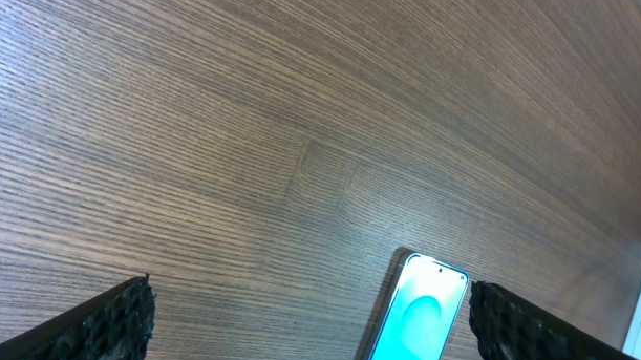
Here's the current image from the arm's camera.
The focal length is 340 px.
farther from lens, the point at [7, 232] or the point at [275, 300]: The point at [275, 300].
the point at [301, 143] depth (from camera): 0.20 meters.
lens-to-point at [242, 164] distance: 0.19 meters.
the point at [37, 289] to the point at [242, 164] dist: 0.11 meters.
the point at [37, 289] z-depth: 0.15 meters.
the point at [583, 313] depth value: 0.39 meters.
